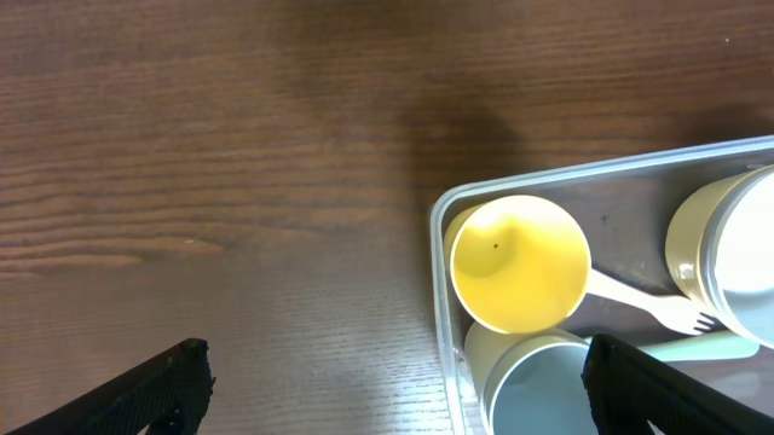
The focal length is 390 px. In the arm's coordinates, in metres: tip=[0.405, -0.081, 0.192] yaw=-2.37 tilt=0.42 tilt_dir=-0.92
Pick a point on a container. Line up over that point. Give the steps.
Container: pixel (622, 193)
Where the gripper would land: (372, 253)
Gap right in the image ≈ 0.191 m
Gap up in the image ≈ 0.047 m
Image right, in the arm's axes = (cos(yaw), sin(yaw)) = (cos(-2.37), sin(-2.37)) = (-0.717, -0.697)
Image up, in the arm's axes = (-sin(yaw), cos(yaw)) = (0.697, -0.717)
Move = gap right × image right + gap up × image up = 0.191 × (-0.717, -0.697) + 0.047 × (0.697, -0.717) = (-0.104, -0.167) m
New position = tip + move = (0.405, -0.081) + (-0.104, -0.167) = (0.301, -0.248) m
Distance to move = √((-0.104)² + (-0.167)²) = 0.197 m
Lined up to begin with (within 0.02 m)? 0.197 ≥ 0.02, so no
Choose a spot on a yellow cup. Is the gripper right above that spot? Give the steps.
Yellow cup: pixel (517, 253)
Where the gripper would land: (372, 253)
Gap right in the image ≈ 0.099 m
Gap up in the image ≈ 0.004 m
Image right, in the arm's axes = (cos(yaw), sin(yaw)) = (cos(-2.37), sin(-2.37)) = (-0.717, -0.697)
Image up, in the arm's axes = (-sin(yaw), cos(yaw)) = (0.697, -0.717)
Move = gap right × image right + gap up × image up = 0.099 × (-0.717, -0.697) + 0.004 × (0.697, -0.717) = (-0.068, -0.072) m
New position = tip + move = (0.405, -0.081) + (-0.068, -0.072) = (0.337, -0.153) m
Distance to move = √((-0.068)² + (-0.072)²) = 0.099 m
Lined up (within 0.02 m)? 0.099 ≥ 0.02, so no
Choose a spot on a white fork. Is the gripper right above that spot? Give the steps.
White fork: pixel (675, 309)
Where the gripper would land: (372, 253)
Gap right in the image ≈ 0.237 m
Gap up in the image ≈ -0.042 m
Image right, in the arm's axes = (cos(yaw), sin(yaw)) = (cos(-2.37), sin(-2.37)) = (-0.717, -0.697)
Image up, in the arm's axes = (-sin(yaw), cos(yaw)) = (0.697, -0.717)
Move = gap right × image right + gap up × image up = 0.237 × (-0.717, -0.697) + (-0.042) × (0.697, -0.717) = (-0.199, -0.135) m
New position = tip + move = (0.405, -0.081) + (-0.199, -0.135) = (0.206, -0.216) m
Distance to move = √((-0.199)² + (-0.135)²) = 0.240 m
Lined up (within 0.02 m)? 0.240 ≥ 0.02, so no
